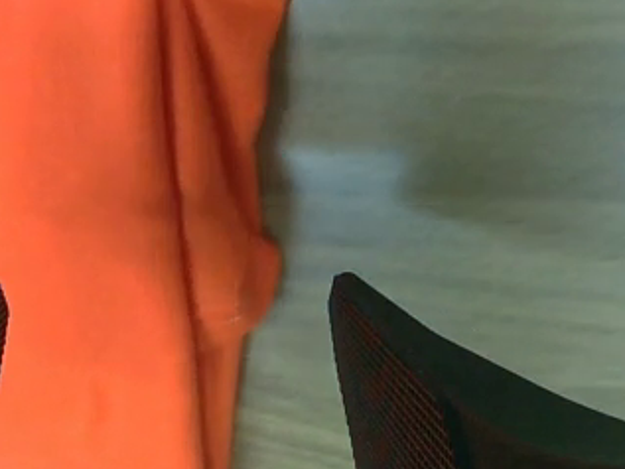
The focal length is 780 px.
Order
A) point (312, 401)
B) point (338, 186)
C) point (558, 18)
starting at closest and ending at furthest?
point (558, 18) < point (338, 186) < point (312, 401)

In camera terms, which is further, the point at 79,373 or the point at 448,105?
the point at 79,373

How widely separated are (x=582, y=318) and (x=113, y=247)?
0.349 feet

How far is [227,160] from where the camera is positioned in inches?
6.77

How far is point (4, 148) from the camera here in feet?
0.604

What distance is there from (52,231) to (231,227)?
0.050m

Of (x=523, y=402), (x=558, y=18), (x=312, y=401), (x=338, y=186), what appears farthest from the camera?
(x=312, y=401)

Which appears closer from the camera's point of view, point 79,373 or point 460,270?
point 460,270

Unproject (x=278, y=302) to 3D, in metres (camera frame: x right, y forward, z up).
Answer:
(-0.009, 0.196, -0.017)

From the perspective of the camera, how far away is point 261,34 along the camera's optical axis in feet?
0.519

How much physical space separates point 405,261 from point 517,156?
1.36 inches

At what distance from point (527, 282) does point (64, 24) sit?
11.3 centimetres

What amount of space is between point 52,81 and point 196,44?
0.037 metres

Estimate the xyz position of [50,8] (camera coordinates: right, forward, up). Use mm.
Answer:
(-57, 160, 49)

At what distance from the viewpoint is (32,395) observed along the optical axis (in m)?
0.228

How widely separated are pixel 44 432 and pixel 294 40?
148 mm

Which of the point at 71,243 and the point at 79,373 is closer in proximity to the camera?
the point at 71,243

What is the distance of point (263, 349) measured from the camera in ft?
0.674

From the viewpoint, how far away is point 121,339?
20.4 cm

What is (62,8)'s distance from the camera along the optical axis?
0.159 m

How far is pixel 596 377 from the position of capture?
0.179 meters

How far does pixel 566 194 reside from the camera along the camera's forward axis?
0.161 metres

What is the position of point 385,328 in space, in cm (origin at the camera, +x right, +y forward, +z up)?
(1.0, 11.7, -1.4)
